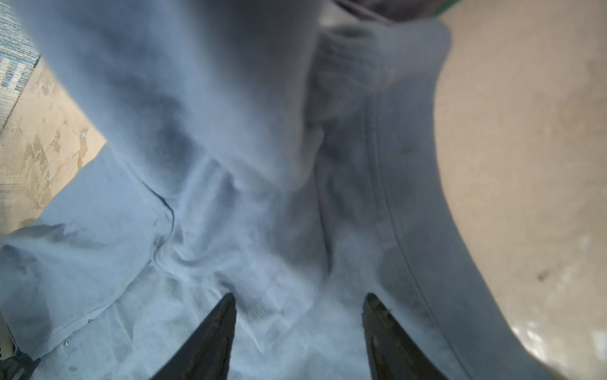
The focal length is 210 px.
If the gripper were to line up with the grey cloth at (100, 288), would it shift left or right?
Left
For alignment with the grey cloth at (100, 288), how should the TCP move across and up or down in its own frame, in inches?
Left: 7.7 inches / down: 3.5 inches
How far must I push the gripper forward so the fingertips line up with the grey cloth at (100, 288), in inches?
3.4 inches
